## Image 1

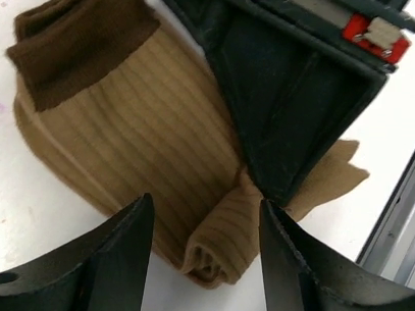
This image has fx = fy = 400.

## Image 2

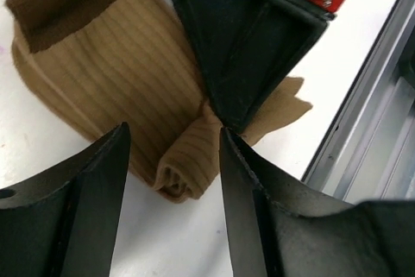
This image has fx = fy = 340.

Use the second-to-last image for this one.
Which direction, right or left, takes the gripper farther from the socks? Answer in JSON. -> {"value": "right"}
